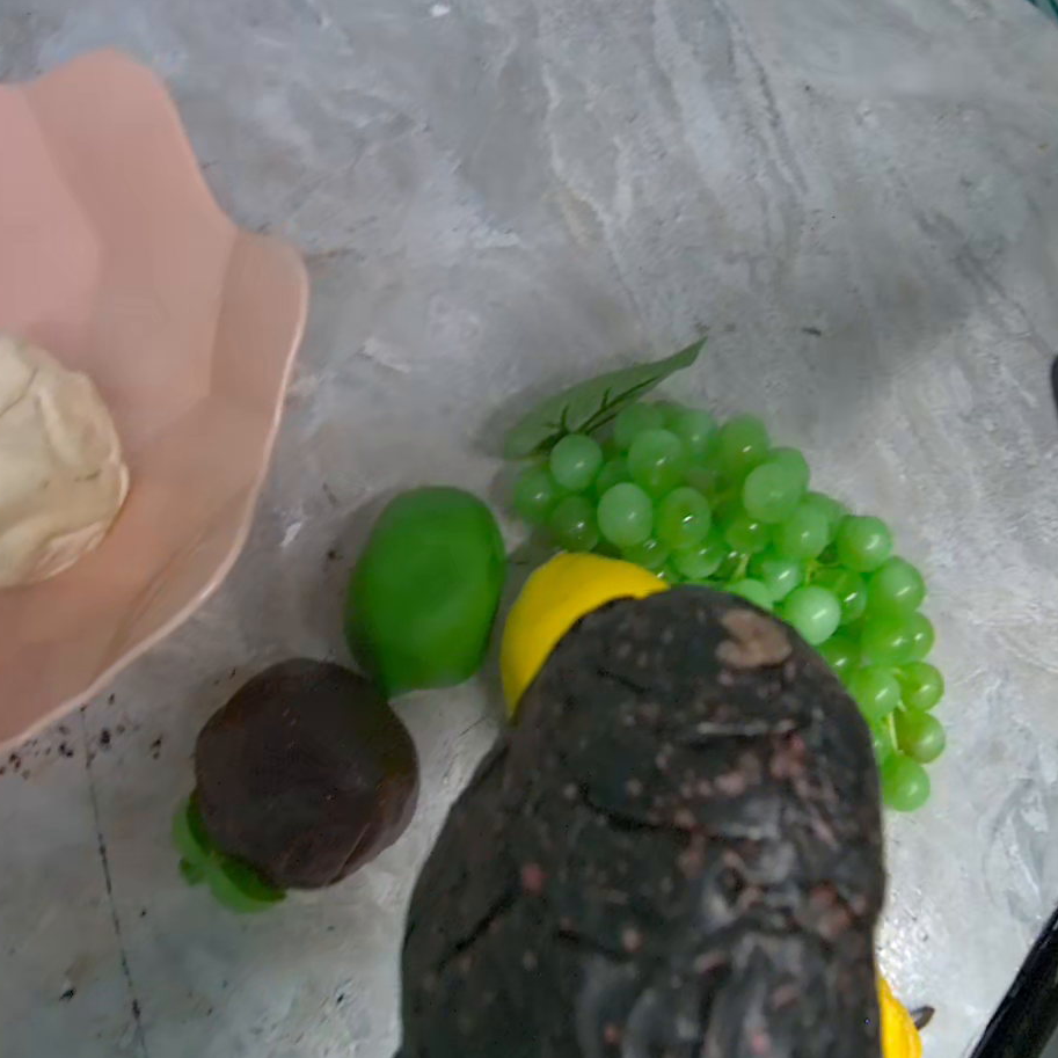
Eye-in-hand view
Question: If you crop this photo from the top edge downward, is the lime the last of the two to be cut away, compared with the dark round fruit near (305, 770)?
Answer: No

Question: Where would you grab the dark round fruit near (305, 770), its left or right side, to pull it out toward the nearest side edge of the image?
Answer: Left

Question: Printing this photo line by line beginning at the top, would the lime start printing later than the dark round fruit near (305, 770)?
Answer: No

